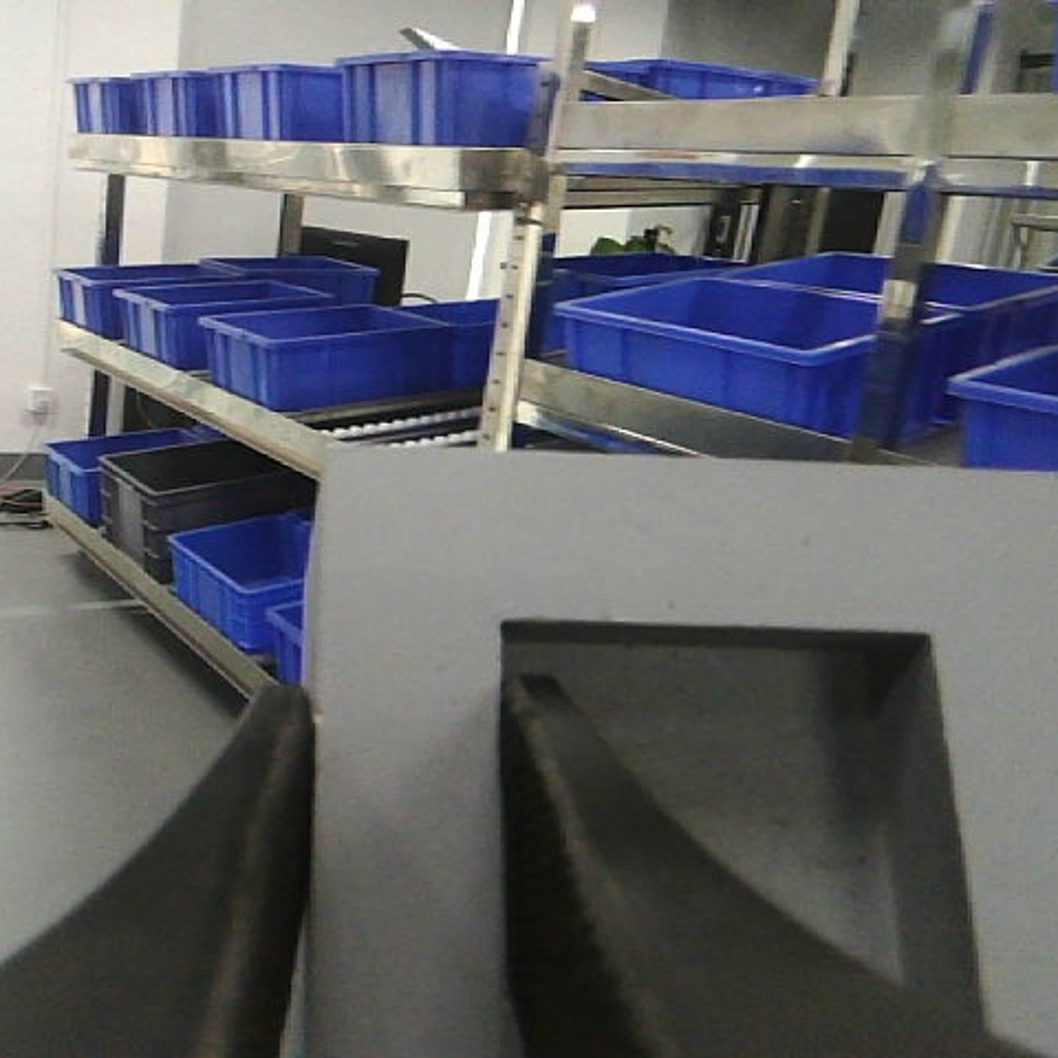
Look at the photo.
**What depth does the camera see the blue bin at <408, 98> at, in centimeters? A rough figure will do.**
Maybe 185cm.

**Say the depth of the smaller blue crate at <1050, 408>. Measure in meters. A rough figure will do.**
Its depth is about 1.13m.

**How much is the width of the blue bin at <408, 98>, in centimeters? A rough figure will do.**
Around 14cm across.

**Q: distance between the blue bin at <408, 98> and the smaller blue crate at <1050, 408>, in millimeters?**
About 1133mm.

